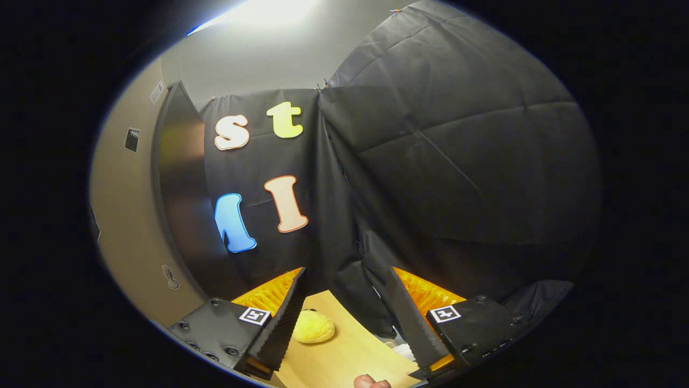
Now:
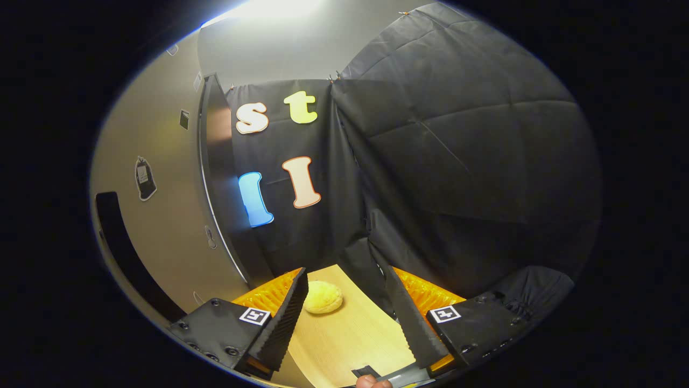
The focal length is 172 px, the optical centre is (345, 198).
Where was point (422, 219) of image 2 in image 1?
[423, 244]
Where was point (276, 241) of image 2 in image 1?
[260, 267]
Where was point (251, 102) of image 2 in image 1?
[231, 114]
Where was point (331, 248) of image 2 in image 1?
[321, 273]
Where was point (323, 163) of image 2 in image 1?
[310, 182]
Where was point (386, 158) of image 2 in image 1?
[379, 175]
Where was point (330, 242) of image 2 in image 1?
[320, 266]
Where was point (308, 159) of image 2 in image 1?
[292, 178]
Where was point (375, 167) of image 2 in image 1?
[367, 185]
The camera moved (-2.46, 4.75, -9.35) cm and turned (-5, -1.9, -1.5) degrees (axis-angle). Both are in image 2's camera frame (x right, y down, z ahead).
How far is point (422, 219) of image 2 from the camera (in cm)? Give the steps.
Match in image 1: (423, 244)
Lens distortion: too large to triangulate
Depth by eye ≈ 61.6 cm
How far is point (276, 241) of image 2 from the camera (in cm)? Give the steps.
Match in image 1: (260, 267)
Lens distortion: too large to triangulate
Depth by eye ≈ 81.7 cm
